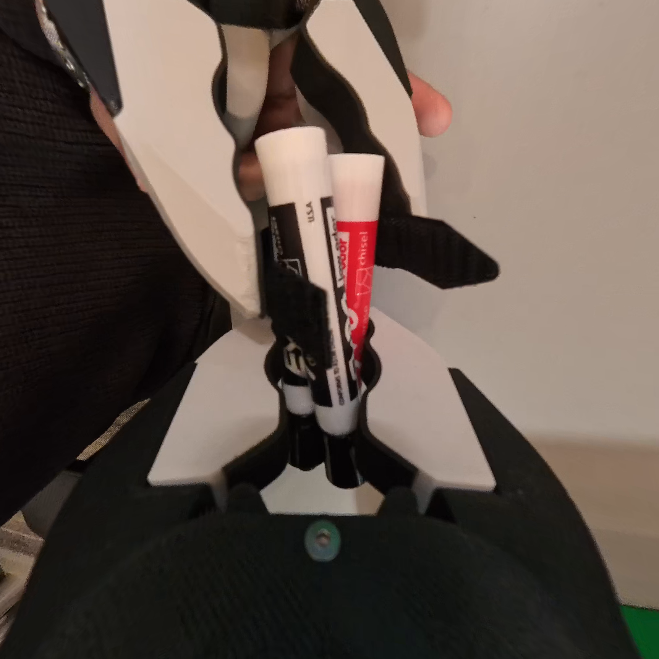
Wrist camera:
The distance between the lens and the black strap at (439, 255) is 9.3 centimetres.
The estimated depth of the spot at pixel (377, 182) from the camera is 9.0 centimetres.
In camera coordinates, the spot at pixel (471, 405) has a depth of 8.3 centimetres.
The spot at pixel (49, 591) and the spot at pixel (313, 283) differ in depth, and the closer of them is the spot at pixel (49, 591).
In terms of distance to the camera, between the spot at pixel (229, 217) and the spot at pixel (633, 287) the larger belongs to the spot at pixel (633, 287).
The spot at pixel (124, 103) has a depth from the camera of 7.0 centimetres.
The 3D distance between the black strap at (439, 255) and the spot at pixel (377, 182) comes to 2.8 centimetres.
